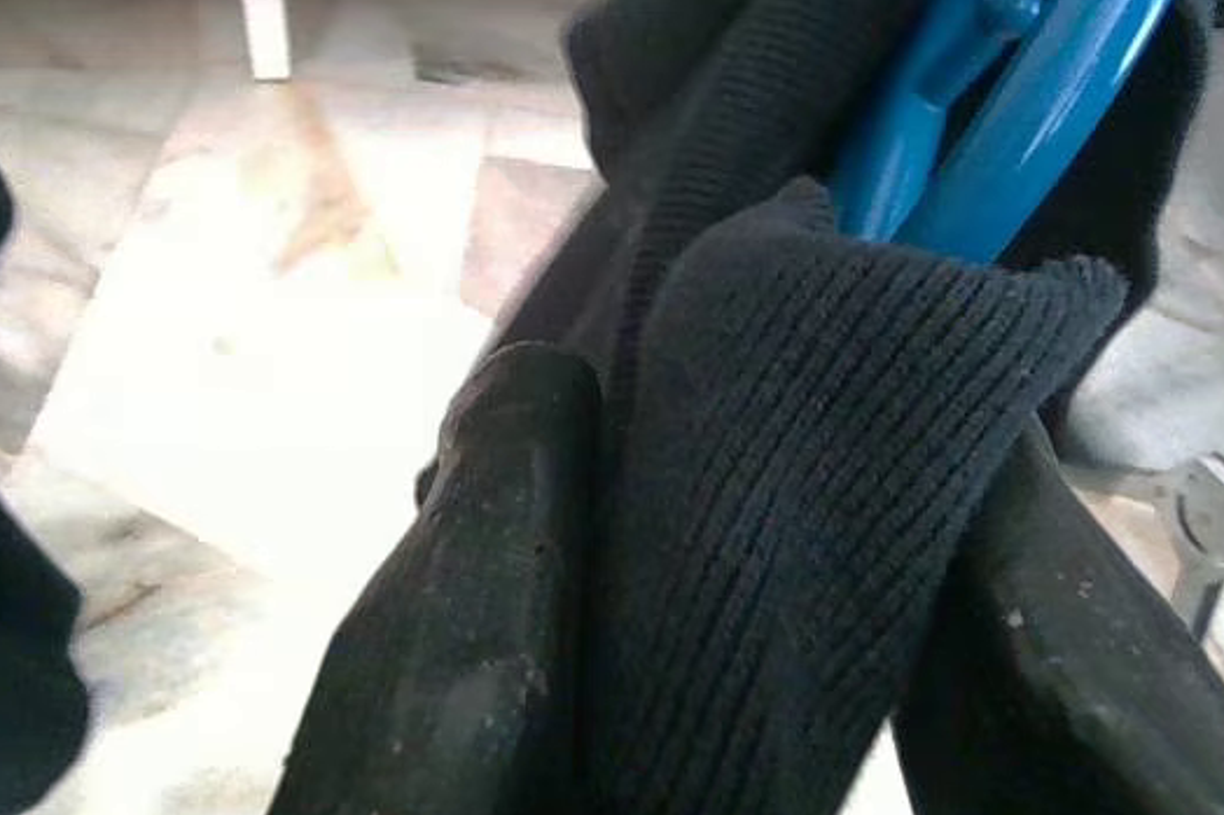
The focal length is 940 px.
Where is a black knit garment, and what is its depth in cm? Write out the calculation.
Position in the image: (842, 388)
Edge pixels: (624, 473), (923, 632)
Size in the image = √((923 − 624)² + (632 − 473)²) = 339 px
Real size ≈ 2.3 cm
Distance = focal length × real size ÷ size in the image = 940 × 2.3 ÷ 339 = 6.4 cm
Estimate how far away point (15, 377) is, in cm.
75.4
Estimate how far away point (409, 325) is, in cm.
86.5
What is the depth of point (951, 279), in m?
0.061
